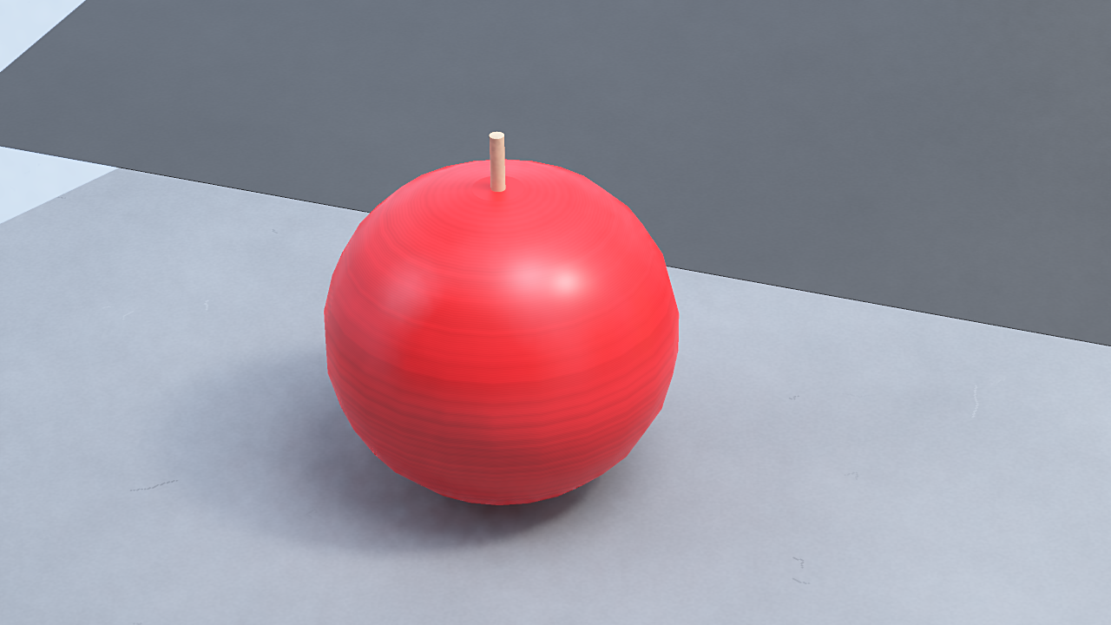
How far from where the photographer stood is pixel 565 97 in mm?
596

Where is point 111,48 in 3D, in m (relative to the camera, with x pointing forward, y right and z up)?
(0.619, -0.104, 0.062)

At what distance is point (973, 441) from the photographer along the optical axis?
0.48 meters

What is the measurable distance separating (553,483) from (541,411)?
0.02 m

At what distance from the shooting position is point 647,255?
449 mm

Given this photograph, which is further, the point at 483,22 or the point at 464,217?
the point at 483,22

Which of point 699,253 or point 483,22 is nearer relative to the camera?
point 699,253

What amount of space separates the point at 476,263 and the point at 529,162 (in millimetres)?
32

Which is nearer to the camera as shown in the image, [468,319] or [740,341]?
[468,319]

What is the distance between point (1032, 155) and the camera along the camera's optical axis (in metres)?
0.57

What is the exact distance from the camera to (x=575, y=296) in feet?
1.43

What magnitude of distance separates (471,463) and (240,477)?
5.4cm

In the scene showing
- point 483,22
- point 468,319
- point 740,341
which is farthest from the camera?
point 483,22

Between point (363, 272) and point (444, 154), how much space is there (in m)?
0.13

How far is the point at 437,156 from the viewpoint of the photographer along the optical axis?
57.3cm

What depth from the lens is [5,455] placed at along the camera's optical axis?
18.92 inches

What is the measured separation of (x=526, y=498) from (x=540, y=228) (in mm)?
48

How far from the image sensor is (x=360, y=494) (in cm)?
46.9

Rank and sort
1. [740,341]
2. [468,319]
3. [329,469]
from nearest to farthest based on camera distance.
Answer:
[468,319] → [329,469] → [740,341]

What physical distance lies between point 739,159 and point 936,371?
0.09 metres

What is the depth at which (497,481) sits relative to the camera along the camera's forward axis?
0.44 meters

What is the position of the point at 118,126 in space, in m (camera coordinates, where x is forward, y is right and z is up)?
(0.587, -0.097, 0.041)

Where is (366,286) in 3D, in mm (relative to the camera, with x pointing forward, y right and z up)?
(441, -31, 4)
